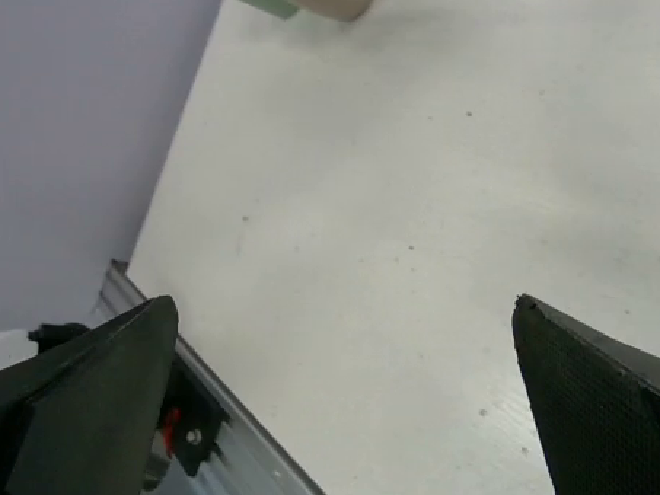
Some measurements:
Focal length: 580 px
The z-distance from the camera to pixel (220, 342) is 57.4 centimetres.
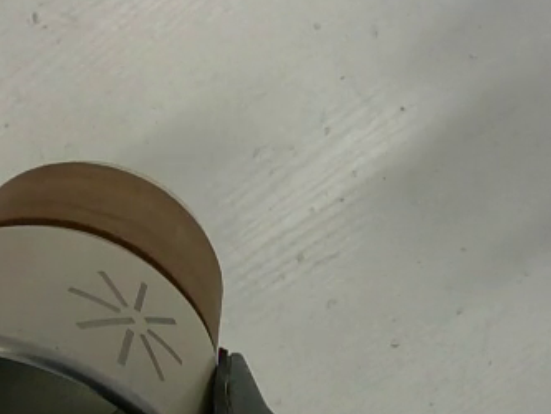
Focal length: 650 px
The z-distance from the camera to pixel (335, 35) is 26.1 centimetres.
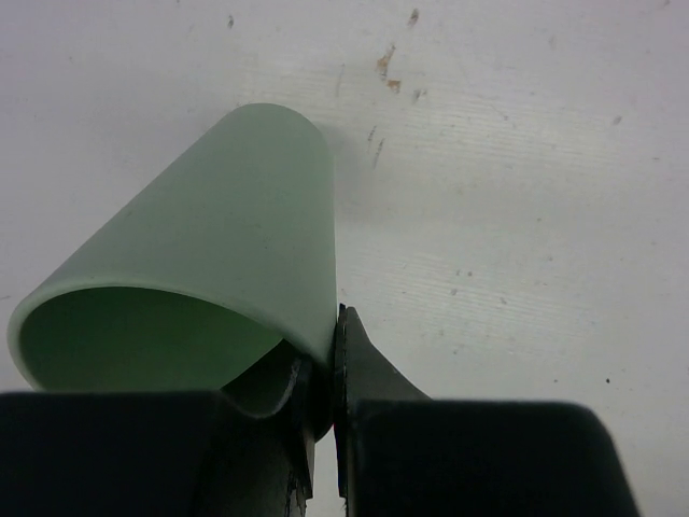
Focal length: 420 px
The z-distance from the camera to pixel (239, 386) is 8.3 centimetres.
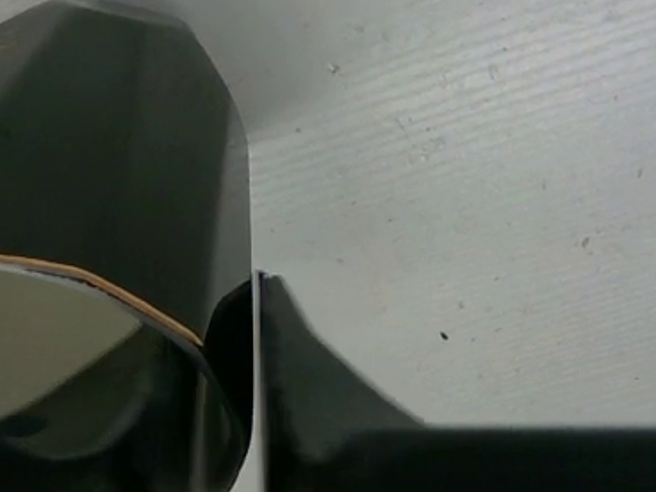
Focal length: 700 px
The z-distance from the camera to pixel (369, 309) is 24.1 centimetres.
